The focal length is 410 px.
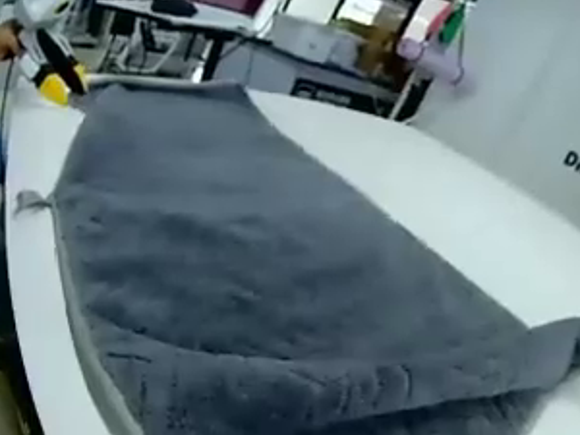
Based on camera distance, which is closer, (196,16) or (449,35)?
(196,16)

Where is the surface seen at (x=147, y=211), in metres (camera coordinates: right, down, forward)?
(-0.108, -0.008, 0.297)

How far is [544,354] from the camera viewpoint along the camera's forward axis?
0.724ft

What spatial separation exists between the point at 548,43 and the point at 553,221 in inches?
85.59

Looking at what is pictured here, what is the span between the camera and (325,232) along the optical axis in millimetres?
348

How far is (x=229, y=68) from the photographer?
258.6 cm

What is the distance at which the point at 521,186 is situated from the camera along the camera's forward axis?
2.512 meters

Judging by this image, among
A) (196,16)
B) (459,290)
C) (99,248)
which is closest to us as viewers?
(99,248)

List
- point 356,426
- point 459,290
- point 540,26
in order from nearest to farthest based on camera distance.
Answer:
point 356,426 < point 459,290 < point 540,26

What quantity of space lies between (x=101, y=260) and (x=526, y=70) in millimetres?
2917

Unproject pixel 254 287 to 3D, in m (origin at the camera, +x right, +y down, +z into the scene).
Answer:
(-0.023, 0.043, 0.259)

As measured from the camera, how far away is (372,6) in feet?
13.559

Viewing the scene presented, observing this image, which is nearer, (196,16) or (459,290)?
(459,290)

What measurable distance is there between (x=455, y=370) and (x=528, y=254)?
1.353ft

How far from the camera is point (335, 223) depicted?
1.223 feet

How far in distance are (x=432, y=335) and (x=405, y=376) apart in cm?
9.0

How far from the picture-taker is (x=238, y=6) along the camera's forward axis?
0.893m

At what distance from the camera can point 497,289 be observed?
0.374 m

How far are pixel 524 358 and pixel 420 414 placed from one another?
0.272ft

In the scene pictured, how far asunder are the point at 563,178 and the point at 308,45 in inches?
74.25

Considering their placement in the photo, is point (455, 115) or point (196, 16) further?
point (455, 115)

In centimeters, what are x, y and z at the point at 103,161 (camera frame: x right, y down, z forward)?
(-16.8, -5.5, 33.6)

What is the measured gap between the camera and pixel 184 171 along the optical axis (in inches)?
14.60
